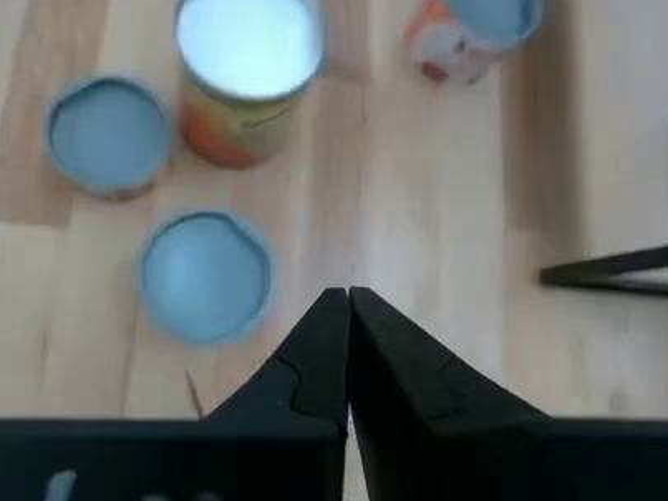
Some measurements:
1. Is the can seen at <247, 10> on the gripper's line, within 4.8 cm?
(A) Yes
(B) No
B
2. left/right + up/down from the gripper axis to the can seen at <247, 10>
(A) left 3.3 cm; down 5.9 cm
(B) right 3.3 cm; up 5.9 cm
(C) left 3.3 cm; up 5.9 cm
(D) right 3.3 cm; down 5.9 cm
C
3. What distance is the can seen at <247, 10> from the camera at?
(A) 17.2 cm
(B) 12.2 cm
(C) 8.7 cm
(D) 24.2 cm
D
